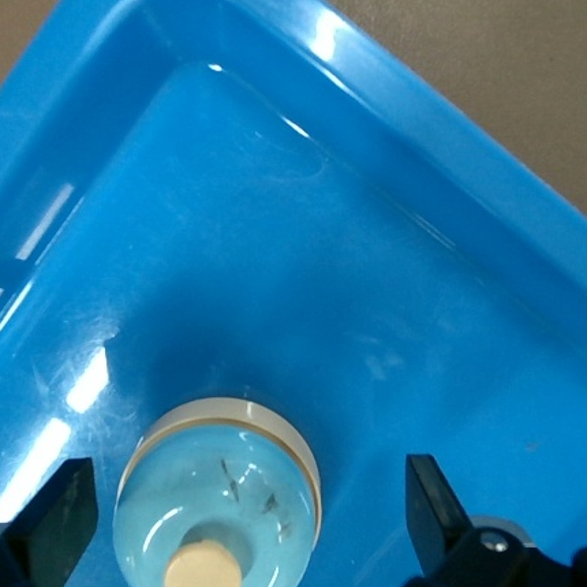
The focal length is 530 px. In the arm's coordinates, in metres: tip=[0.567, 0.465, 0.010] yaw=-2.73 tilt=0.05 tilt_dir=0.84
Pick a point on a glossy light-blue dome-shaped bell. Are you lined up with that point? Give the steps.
Glossy light-blue dome-shaped bell: pixel (219, 497)
Spot straight below the gripper: (249, 466)
Gap right in the image ~ -0.005 m
Gap up in the image ~ 0.002 m
Image right, in the arm's axes = (cos(yaw), sin(yaw)) = (cos(-2.73), sin(-2.73)) = (-0.916, -0.400)
Image up, in the arm's axes = (-sin(yaw), cos(yaw)) = (0.400, -0.916)
Move = gap right * image right + gap up * image up = -0.005 * (-0.916, -0.400) + 0.002 * (0.400, -0.916) = (0.005, 0.000) m
New position = tip + move = (0.567, 0.465) + (0.005, 0.000) = (0.572, 0.465) m
Distance to move = sqrt(0.005**2 + 0.000**2) = 0.005 m
Lined up (within 0.02 m)? 0.005 < 0.02, so yes
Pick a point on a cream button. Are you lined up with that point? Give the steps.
Cream button: pixel (204, 571)
Spot straight below the gripper: (249, 466)
Gap right in the image ~ -0.009 m
Gap up in the image ~ -0.013 m
Image right, in the arm's axes = (cos(yaw), sin(yaw)) = (cos(-2.73), sin(-2.73)) = (-0.916, -0.400)
Image up, in the arm's axes = (-sin(yaw), cos(yaw)) = (0.400, -0.916)
Move = gap right * image right + gap up * image up = -0.009 * (-0.916, -0.400) + (-0.013) * (0.400, -0.916) = (0.003, 0.016) m
New position = tip + move = (0.567, 0.465) + (0.003, 0.016) = (0.570, 0.481) m
Distance to move = sqrt(0.003**2 + 0.016**2) = 0.016 m
Lined up (within 0.02 m)? 0.016 < 0.02, so yes
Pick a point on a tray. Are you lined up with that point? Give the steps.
Tray: pixel (206, 197)
Spot straight below the gripper: (249, 466)
Gap right in the image ~ -0.012 m
Gap up in the image ~ 0.083 m
Image right, in the arm's axes = (cos(yaw), sin(yaw)) = (cos(-2.73), sin(-2.73)) = (-0.916, -0.400)
Image up, in the arm's axes = (-sin(yaw), cos(yaw)) = (0.400, -0.916)
Move = gap right * image right + gap up * image up = -0.012 * (-0.916, -0.400) + 0.083 * (0.400, -0.916) = (0.044, -0.071) m
New position = tip + move = (0.567, 0.465) + (0.044, -0.071) = (0.611, 0.394) m
Distance to move = sqrt(0.044**2 + (-0.071)**2) = 0.084 m
Lined up (within 0.02 m)? 0.084 >= 0.02, so no
